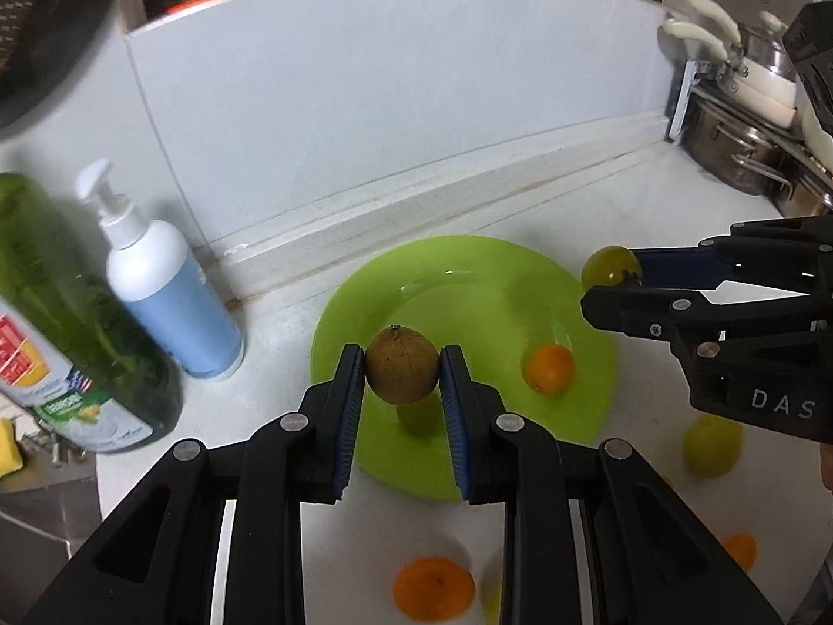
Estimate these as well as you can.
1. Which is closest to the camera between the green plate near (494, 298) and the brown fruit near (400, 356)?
brown fruit
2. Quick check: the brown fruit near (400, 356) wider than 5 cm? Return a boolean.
False
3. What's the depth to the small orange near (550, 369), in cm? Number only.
21.1
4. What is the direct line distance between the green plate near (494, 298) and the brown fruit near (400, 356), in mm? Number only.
193
